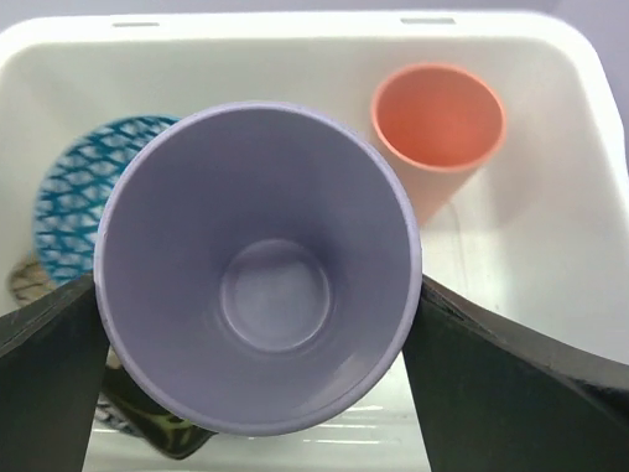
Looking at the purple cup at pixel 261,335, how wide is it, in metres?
0.084 m

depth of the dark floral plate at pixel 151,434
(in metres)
0.298 m

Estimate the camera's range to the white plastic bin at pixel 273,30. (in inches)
13.4 in

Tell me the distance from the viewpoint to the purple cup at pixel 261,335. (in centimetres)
19.2 cm

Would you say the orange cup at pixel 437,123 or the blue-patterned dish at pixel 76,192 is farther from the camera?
the orange cup

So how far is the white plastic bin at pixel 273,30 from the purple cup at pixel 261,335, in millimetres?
232 mm

